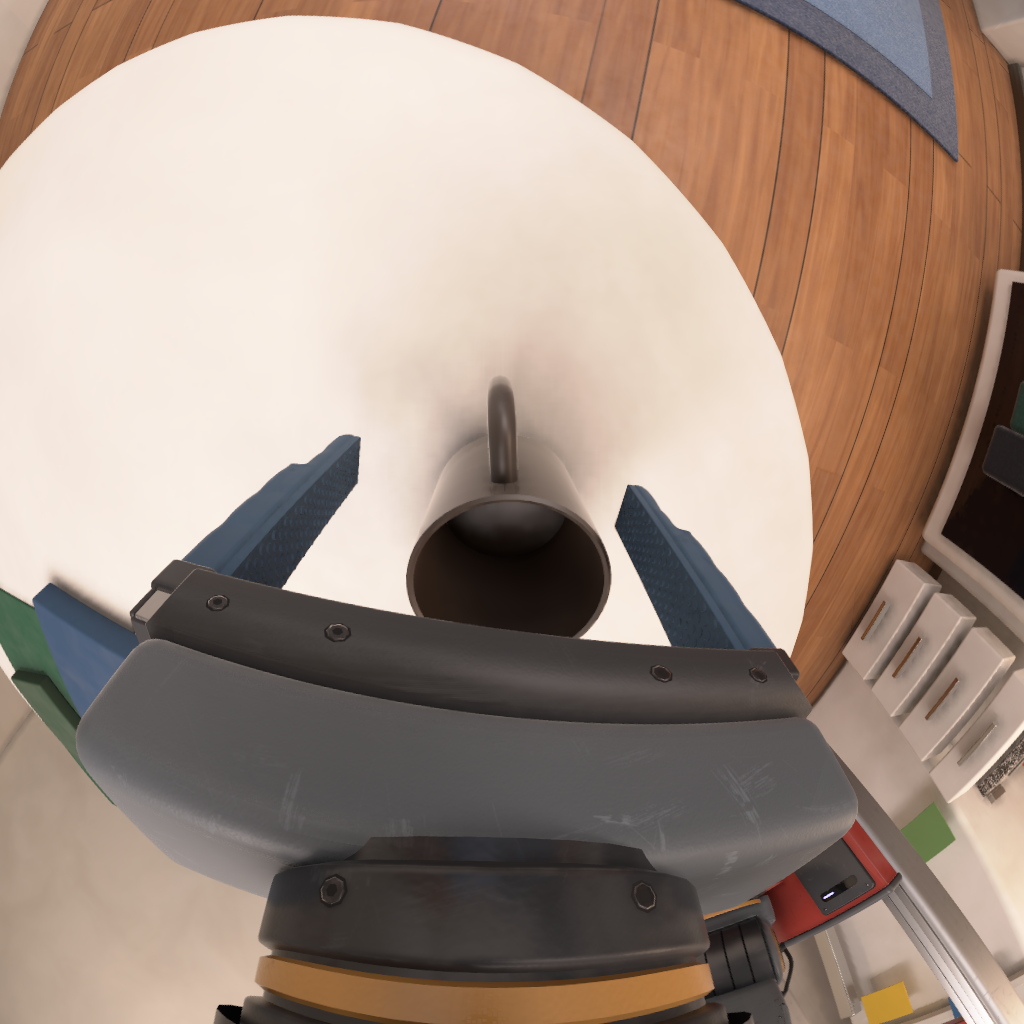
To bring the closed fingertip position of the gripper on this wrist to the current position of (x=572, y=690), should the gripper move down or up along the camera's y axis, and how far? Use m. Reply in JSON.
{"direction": "down", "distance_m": 0.043}

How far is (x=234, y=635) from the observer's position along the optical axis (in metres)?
0.061

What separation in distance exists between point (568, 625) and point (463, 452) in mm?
103

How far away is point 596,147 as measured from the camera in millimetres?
175

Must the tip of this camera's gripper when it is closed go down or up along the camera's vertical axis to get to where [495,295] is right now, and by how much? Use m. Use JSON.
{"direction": "up", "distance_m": 0.099}

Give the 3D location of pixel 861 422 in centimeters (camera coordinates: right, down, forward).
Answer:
(106.9, -27.4, 103.3)

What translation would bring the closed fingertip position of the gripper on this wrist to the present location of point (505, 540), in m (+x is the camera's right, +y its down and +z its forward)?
(0.005, 0.031, 0.057)

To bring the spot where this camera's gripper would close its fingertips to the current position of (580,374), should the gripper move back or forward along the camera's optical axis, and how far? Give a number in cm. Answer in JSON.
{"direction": "forward", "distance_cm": 2.4}

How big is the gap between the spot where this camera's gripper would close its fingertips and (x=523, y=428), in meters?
0.052

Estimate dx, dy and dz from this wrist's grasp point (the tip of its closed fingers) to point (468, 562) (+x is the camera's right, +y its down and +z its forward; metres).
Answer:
(-0.016, 0.043, 0.044)

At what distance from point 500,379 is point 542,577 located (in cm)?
11.3

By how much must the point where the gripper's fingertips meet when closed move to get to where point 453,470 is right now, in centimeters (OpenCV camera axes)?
(-1.9, -0.6, 0.1)

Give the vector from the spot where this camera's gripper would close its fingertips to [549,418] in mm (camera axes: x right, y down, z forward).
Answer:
(30, -38, 35)

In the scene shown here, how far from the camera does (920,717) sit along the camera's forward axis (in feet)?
3.040

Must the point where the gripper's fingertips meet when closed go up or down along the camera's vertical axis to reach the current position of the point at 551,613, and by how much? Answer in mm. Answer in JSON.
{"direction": "down", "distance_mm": 64}

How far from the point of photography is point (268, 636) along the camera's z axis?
0.208ft

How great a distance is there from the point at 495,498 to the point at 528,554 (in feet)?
0.376

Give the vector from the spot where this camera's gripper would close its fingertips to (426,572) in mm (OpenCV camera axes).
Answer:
(-30, 42, -7)

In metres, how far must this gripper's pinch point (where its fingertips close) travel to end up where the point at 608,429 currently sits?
0.082

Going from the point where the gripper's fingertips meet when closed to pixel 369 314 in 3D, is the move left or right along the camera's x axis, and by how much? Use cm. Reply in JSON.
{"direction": "left", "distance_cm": 6.7}
